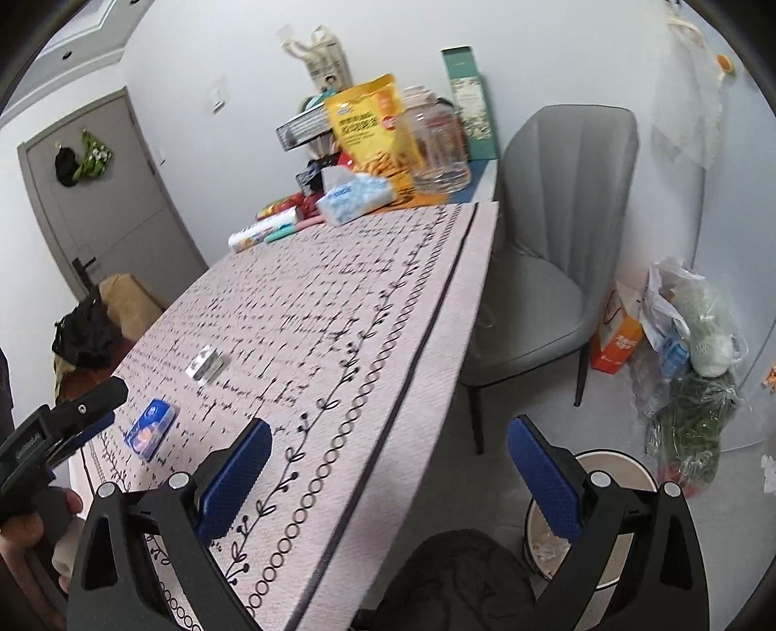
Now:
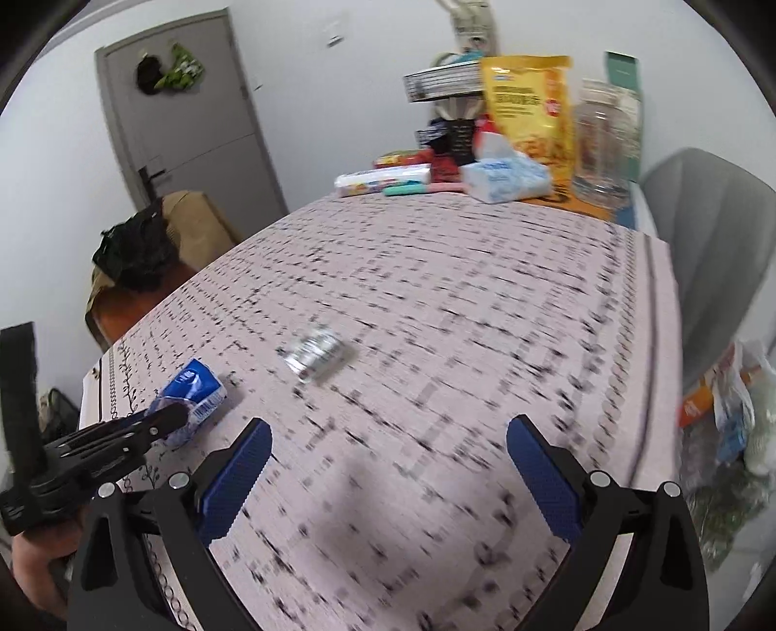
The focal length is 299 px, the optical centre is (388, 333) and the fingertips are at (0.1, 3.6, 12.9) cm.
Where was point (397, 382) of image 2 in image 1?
[251, 368]
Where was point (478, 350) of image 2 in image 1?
[301, 334]
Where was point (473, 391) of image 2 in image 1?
[292, 360]
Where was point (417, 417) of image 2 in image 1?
[259, 384]
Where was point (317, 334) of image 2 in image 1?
[202, 351]
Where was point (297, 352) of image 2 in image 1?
[191, 365]
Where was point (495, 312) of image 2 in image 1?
[317, 307]
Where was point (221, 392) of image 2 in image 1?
[171, 412]
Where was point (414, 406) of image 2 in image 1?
[258, 379]
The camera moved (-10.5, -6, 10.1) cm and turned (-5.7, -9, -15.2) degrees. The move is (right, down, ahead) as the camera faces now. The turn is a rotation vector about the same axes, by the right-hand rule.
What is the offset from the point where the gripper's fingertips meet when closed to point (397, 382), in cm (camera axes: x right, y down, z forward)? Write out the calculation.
In image 1: (251, 368)
Lens distortion: too large to triangulate
Depth: about 20.8 cm
Right of the camera = (x - centre x) * depth / focal length = (397 - 388) * 20.8 / 299 = 0.6 cm
Down from the camera = (y - centre y) * depth / focal length = (382 - 333) * 20.8 / 299 = 3.4 cm
From the fingertips = (right, down, depth) - fingertips = (0.6, 3.4, 20.8) - (0.1, 3.6, 12.9) = (0.5, -0.2, 7.9) cm
Between the fingers? no
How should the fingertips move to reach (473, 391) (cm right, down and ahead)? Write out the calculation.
In image 1: (292, 360)
Lens distortion: too large to triangulate
Depth: about 18.9 cm
Right of the camera: about 5.6 cm
Down from the camera: about 3.8 cm
From the fingertips = (right, down, depth) - fingertips = (5.6, 3.8, 18.9) - (0.1, 3.6, 12.9) = (5.5, 0.2, 6.0) cm
Between the fingers? no
